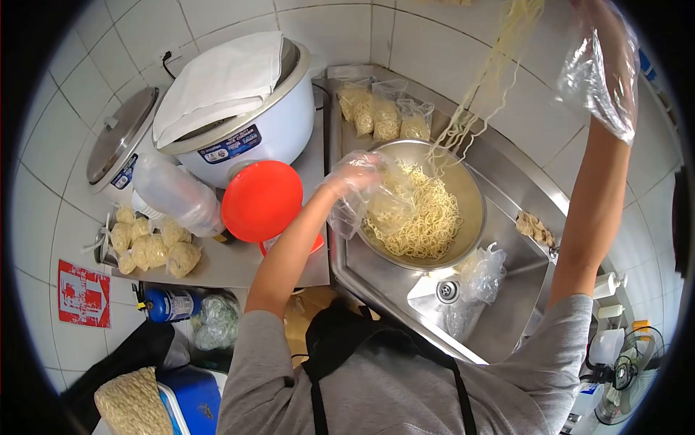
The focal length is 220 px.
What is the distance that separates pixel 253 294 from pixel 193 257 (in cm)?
35.7

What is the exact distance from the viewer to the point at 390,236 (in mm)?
569

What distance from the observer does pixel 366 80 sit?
0.626 metres

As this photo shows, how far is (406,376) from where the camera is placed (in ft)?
0.720

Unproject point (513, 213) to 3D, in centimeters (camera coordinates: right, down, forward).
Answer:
(56.6, -3.3, 62.4)

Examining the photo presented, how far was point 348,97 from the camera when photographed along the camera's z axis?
27.10 inches

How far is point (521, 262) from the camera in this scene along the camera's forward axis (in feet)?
2.319

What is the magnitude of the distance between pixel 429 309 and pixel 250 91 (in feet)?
3.179

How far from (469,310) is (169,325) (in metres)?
1.422

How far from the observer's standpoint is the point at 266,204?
36.8cm

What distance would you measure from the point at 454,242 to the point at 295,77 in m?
0.552

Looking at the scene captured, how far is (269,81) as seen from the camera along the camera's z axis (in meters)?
0.327

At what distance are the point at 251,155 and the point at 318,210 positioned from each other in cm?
24.0

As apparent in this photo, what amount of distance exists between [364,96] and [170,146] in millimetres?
618

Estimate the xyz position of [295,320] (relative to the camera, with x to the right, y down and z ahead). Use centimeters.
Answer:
(-34.7, 60.9, 126.0)

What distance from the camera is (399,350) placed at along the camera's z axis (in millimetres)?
285

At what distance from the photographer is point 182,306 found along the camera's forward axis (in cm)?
79.0

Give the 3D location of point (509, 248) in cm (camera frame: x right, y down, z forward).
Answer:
(65.0, 10.3, 73.7)
